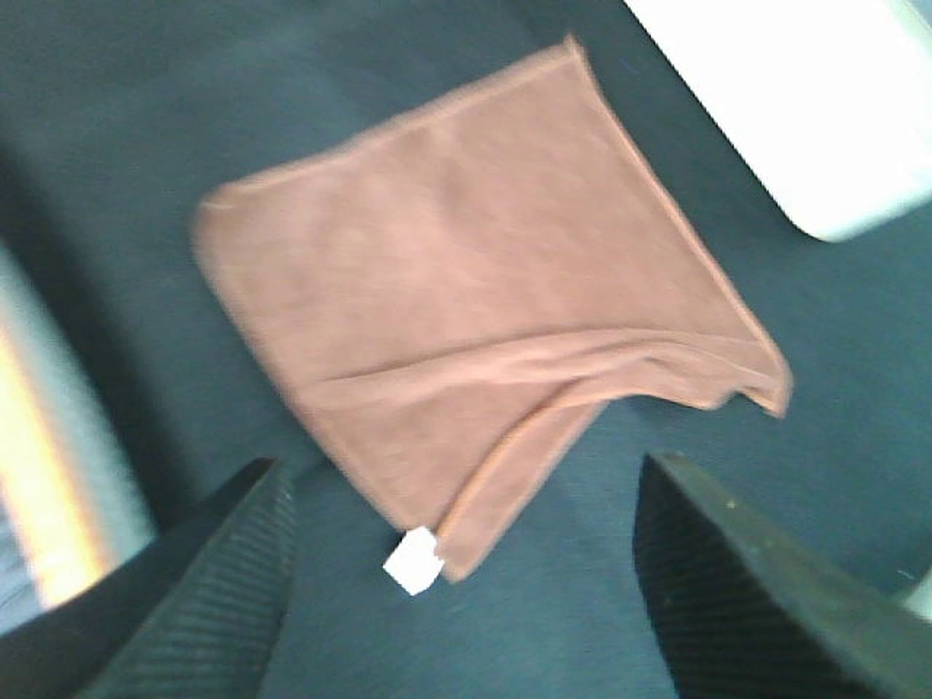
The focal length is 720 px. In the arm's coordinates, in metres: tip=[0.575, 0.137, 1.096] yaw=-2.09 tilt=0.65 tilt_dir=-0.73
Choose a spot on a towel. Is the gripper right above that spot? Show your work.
Towel: at (466, 291)
Going straight down, the gripper lands at: (362, 516)
Error right in the picture ≈ 0.065 m
Error up in the picture ≈ 0.154 m
Picture right, in the arm's axes = (cos(yaw), sin(yaw)) = (cos(-2.09), sin(-2.09)) = (-0.496, -0.868)
Picture up, in the arm's axes = (-sin(yaw), cos(yaw)) = (0.868, -0.496)
Move = error right × picture right + error up × picture up = 0.065 × (-0.496, -0.868) + 0.154 × (0.868, -0.496) = (0.101, -0.133) m
New position = tip + move = (0.575, 0.137) + (0.101, -0.133) = (0.676, 0.004) m
Distance to move = √(0.101² + (-0.133)²) = 0.167 m
Lined up (within 0.02 m)? 0.167 ≥ 0.02, so no
